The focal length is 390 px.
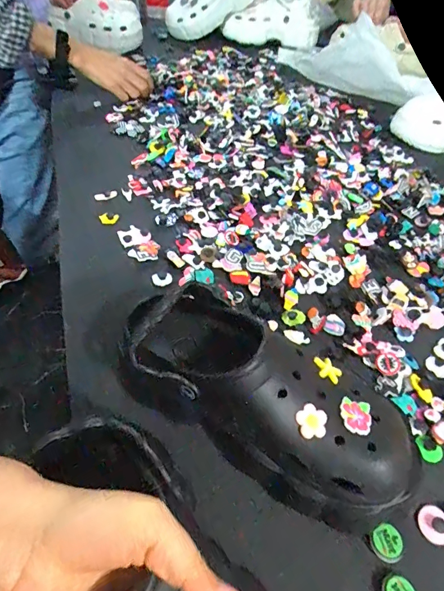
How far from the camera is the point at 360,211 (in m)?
0.585

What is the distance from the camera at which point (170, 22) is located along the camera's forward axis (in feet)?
3.375

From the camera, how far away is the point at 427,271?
0.519 m

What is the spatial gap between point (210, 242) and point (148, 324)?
235mm

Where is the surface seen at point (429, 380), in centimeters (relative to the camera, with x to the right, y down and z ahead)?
(21.9, 8.9, 41.4)

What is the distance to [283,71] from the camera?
0.958 metres

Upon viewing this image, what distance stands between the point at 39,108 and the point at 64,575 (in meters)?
0.870

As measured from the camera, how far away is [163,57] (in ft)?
3.135

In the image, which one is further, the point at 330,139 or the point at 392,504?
the point at 330,139

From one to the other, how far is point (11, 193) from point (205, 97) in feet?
1.765

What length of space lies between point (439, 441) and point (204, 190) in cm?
44.2

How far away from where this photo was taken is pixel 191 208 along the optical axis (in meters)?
0.562

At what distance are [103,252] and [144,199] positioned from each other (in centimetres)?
11.1

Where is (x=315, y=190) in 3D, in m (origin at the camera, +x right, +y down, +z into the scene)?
(0.149, -0.167, 0.604)

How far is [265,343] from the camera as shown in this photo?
0.307m

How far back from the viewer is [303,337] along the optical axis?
1.432ft

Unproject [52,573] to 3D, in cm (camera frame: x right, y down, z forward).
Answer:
(-8.4, 13.9, 20.3)

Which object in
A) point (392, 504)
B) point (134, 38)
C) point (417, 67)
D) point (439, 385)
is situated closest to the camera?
point (392, 504)

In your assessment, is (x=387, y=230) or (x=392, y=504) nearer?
(x=392, y=504)

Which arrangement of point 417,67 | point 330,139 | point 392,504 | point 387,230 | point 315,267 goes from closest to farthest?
1. point 392,504
2. point 315,267
3. point 387,230
4. point 330,139
5. point 417,67

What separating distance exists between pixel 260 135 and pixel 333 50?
0.252 metres

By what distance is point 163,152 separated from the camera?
0.656 meters
